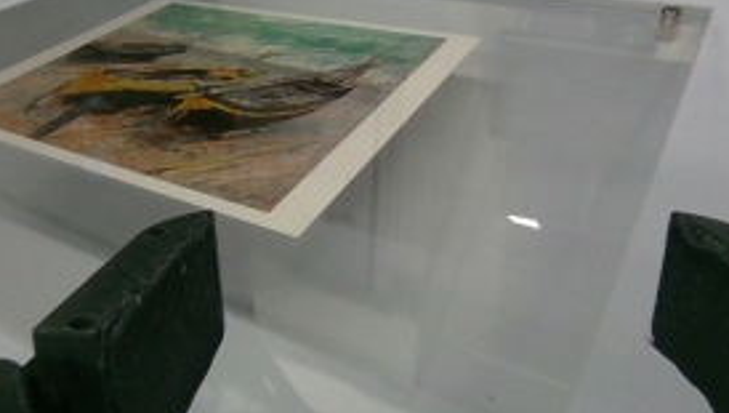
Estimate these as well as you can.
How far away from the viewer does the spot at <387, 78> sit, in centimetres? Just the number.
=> 20.9
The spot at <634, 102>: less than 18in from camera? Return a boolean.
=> true
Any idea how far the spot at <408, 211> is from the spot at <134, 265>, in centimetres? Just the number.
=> 13.9
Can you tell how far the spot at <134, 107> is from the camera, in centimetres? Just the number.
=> 20.8
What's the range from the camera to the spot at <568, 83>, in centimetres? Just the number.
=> 23.3
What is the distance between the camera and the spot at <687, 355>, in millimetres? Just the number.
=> 89
